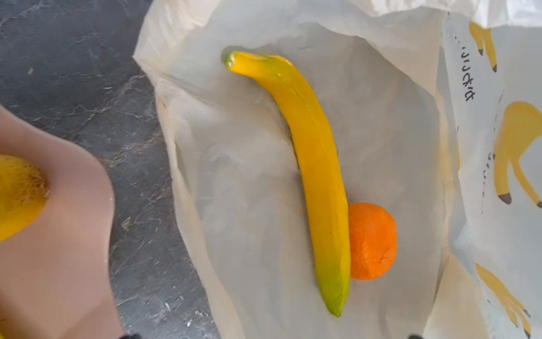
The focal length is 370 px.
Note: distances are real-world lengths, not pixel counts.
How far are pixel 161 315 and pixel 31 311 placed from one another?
0.080 metres

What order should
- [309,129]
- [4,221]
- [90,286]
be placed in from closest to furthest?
1. [4,221]
2. [90,286]
3. [309,129]

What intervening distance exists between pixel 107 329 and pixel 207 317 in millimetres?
94

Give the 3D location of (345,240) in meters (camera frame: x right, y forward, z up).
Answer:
(0.050, 0.252, -0.044)

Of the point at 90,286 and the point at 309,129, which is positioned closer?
the point at 90,286

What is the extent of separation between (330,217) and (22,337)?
0.605 feet

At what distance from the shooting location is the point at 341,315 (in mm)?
268

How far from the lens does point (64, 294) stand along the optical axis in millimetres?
194

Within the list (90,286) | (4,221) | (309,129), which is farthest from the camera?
(309,129)

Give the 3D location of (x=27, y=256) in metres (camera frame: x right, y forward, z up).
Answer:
(-0.130, 0.198, -0.043)

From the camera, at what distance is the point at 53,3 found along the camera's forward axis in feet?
0.755

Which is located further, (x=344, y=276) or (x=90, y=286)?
(x=344, y=276)

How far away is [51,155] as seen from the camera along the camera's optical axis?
0.177 m

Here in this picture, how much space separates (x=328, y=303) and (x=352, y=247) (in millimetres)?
40

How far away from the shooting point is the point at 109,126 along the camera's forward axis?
0.799ft

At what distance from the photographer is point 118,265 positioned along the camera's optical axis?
0.242m

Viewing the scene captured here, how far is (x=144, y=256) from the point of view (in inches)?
9.85

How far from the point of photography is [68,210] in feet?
0.607

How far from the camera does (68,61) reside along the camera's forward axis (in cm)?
23.3

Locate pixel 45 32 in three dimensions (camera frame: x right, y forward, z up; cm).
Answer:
(-14.2, 22.7, 8.0)

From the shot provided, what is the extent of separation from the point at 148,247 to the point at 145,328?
0.048 meters

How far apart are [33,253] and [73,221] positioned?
0.034 metres
